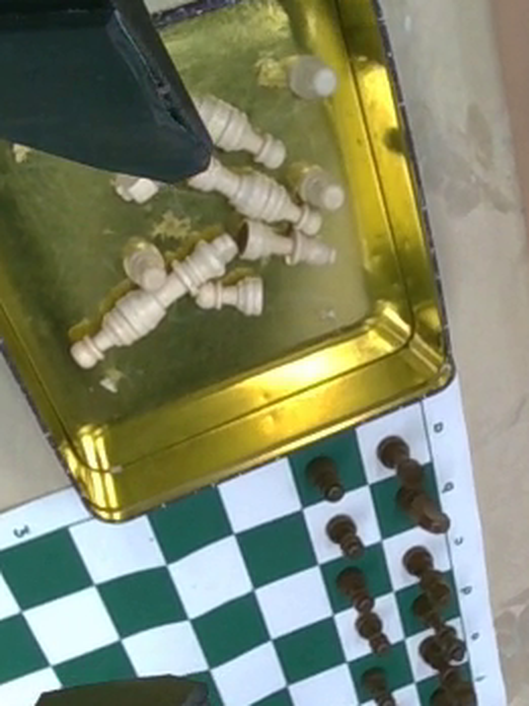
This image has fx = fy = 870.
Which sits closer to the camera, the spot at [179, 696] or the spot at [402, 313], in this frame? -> the spot at [179, 696]
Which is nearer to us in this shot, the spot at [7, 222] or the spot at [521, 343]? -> the spot at [7, 222]
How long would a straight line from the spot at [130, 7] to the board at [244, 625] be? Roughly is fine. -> approximately 39 cm
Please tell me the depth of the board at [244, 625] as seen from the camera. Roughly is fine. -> approximately 46 cm
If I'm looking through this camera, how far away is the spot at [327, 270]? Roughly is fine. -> approximately 40 cm
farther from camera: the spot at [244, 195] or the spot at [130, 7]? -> the spot at [244, 195]
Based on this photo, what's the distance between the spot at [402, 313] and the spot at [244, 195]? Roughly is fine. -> approximately 10 cm
